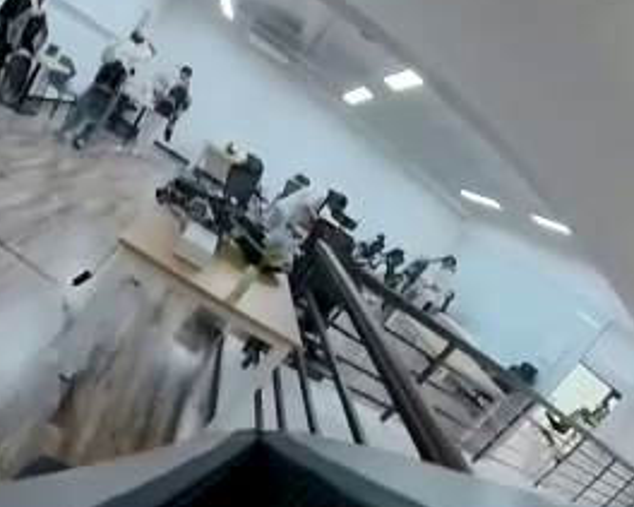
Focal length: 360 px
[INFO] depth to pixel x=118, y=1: 4.52 m
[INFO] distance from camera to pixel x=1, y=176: 2.28 m
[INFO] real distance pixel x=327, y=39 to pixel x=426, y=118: 2.09 m
